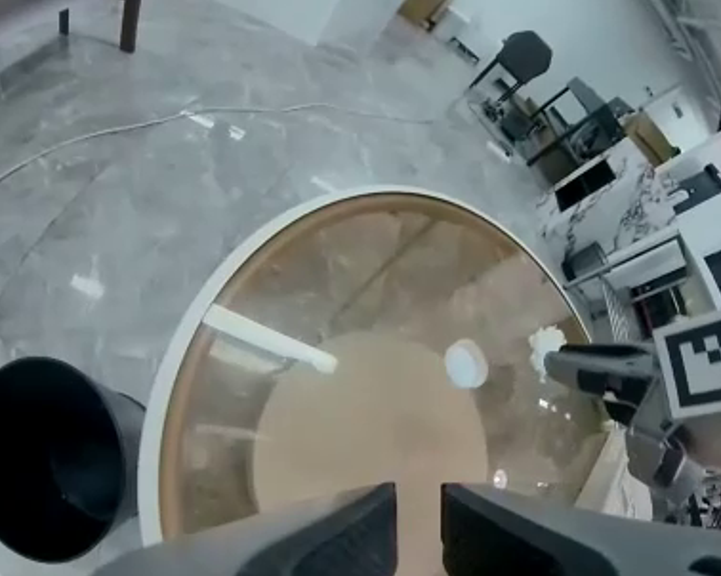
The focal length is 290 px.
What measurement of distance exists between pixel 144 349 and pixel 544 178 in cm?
305.9

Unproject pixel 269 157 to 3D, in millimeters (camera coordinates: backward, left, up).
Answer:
(-841, 269, 386)

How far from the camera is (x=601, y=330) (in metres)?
1.513

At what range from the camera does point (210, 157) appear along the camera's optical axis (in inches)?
29.33

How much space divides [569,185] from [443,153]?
978 mm

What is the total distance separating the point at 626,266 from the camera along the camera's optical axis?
53.67 inches

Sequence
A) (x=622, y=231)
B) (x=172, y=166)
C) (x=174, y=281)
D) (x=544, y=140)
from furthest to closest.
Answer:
(x=544, y=140) > (x=622, y=231) > (x=172, y=166) > (x=174, y=281)

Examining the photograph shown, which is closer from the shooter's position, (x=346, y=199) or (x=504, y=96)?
(x=346, y=199)

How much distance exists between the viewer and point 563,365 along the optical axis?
212 mm

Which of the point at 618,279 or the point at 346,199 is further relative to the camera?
the point at 618,279

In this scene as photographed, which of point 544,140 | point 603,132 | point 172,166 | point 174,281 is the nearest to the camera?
point 174,281

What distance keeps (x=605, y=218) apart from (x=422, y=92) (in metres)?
1.386

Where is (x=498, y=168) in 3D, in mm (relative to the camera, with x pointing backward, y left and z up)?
(-1754, -878, 824)

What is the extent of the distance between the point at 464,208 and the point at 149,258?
1.987 ft

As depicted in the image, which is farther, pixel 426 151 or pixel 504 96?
pixel 504 96

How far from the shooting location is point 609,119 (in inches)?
65.99

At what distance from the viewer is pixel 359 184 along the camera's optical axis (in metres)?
0.968

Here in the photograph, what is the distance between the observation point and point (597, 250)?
1.487 metres

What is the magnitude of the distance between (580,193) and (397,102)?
1.222m

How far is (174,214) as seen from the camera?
630mm

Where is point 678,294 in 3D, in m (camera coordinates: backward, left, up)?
(-1.201, -2.006, 0.070)

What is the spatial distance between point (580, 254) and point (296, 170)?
1768mm

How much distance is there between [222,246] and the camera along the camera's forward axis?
64.9 centimetres
